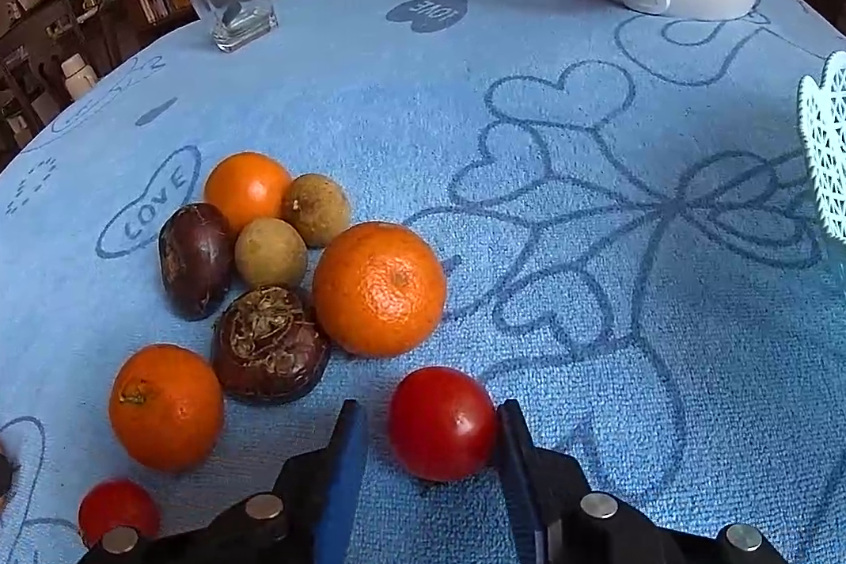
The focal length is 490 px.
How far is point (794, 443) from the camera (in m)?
0.104
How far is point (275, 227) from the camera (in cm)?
16.4
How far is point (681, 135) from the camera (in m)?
0.186
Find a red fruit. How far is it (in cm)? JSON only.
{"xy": [442, 419], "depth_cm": 10.9}
